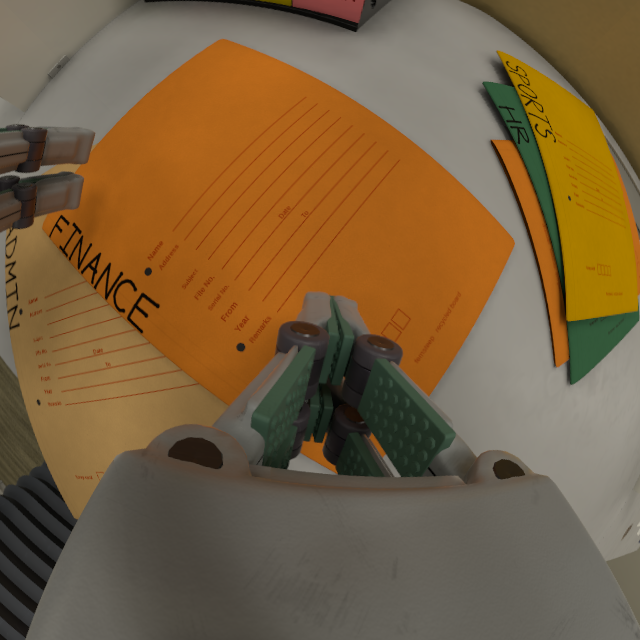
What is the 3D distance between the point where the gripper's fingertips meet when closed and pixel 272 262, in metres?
0.084

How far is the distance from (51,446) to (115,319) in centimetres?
15.9

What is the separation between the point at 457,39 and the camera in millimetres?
206

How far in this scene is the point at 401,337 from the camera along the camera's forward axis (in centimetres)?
19.6

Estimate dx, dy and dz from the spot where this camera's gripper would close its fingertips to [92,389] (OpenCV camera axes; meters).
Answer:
(-0.183, 0.039, 0.044)

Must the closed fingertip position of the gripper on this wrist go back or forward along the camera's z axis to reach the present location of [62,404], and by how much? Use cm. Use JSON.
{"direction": "forward", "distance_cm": 3.9}

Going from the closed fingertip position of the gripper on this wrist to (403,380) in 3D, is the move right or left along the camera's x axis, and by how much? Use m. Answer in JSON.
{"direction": "right", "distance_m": 0.021}

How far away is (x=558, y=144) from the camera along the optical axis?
20.3 centimetres

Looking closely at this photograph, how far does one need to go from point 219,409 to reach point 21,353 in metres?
0.214

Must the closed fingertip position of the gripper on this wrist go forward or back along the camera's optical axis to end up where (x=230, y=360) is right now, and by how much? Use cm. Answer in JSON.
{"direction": "forward", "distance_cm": 5.2}

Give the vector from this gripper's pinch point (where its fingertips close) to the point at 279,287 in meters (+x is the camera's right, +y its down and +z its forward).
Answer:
(-0.027, -0.038, 0.056)

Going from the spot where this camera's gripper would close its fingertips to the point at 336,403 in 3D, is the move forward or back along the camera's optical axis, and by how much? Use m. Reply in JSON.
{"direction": "back", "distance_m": 0.018}

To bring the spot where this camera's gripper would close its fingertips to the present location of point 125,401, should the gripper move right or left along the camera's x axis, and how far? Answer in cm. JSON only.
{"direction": "left", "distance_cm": 15.0}

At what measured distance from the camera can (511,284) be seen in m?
0.214

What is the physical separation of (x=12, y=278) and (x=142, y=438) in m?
0.208

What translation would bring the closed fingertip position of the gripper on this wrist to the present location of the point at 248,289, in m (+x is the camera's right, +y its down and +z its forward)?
(-0.048, -0.037, 0.053)

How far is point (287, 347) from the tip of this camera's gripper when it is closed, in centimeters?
4.9

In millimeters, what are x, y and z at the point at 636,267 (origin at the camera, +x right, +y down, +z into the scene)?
(514, -85, 245)

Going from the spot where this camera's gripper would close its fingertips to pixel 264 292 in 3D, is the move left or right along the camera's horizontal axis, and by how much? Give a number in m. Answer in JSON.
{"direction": "left", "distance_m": 0.037}

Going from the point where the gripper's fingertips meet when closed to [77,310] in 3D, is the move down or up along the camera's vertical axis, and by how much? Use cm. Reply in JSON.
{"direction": "up", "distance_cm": 2.4}
